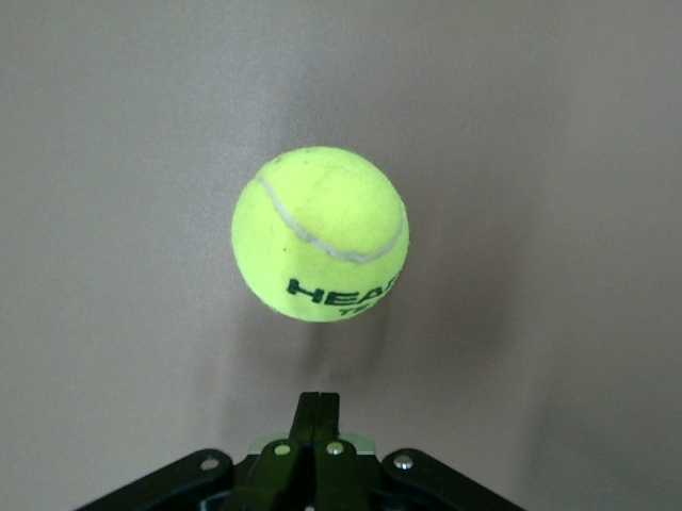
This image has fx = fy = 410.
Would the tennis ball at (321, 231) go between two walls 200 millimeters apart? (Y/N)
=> Y
